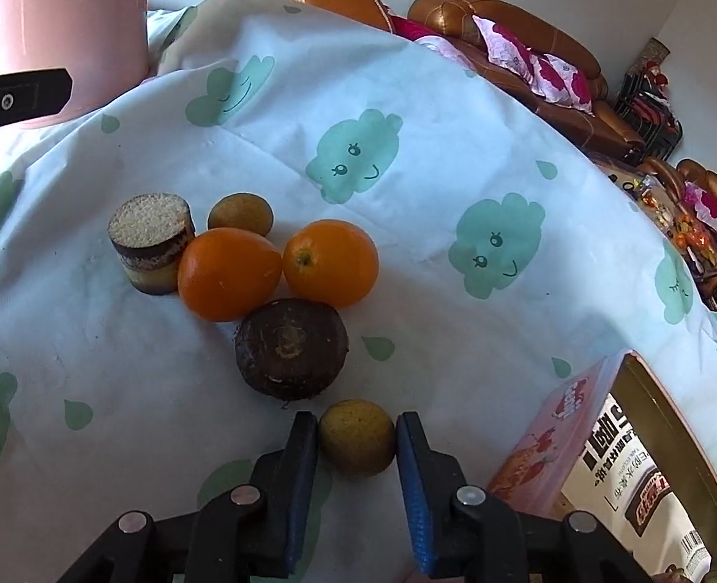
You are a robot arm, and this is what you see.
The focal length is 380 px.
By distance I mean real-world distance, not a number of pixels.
how far away is pixel (502, 56) from pixel (365, 74)
Reply in plain English.
The actual distance between pixel (365, 74) and pixel (502, 56) is close to 2117 millimetres.
How far off is pixel (474, 262) from pixel (224, 130)? Reply in plain English.
The distance of pixel (224, 130) from pixel (474, 262) is about 165 millimetres.
distance camera pixel (365, 74)
Reply in plain English.
The z-distance from the camera to pixel (365, 74) is 208 millimetres.
In this picture, how far from the camera is pixel (224, 130)? Reply in plain English.
Measured from the camera, pixel (224, 130) is 204 millimetres away.
Is pixel (295, 541) nearer to the camera than pixel (474, 262), or the other way round? Reply in plain English.
Between pixel (474, 262) and pixel (295, 541), the one closer to the camera is pixel (295, 541).
What's the spatial distance between pixel (550, 37) and pixel (295, 541)? Reply in plain English.
A string stretched from pixel (550, 37) to pixel (295, 541) would measure 3208 millimetres.
